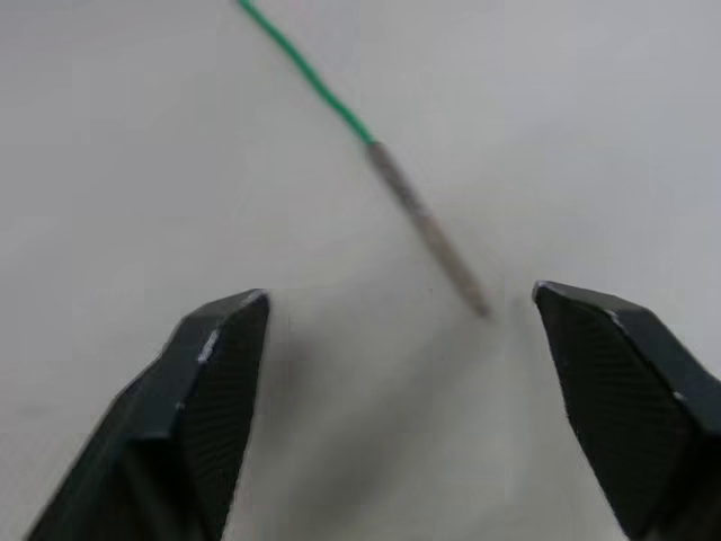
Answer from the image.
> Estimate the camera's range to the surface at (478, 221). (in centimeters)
11.9 centimeters
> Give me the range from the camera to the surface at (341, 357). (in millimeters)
106 millimeters
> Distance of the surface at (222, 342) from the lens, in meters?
0.072 meters
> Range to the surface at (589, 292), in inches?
3.4 inches
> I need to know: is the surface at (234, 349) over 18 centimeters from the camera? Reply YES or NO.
NO
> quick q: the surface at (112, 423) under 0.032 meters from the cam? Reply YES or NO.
NO
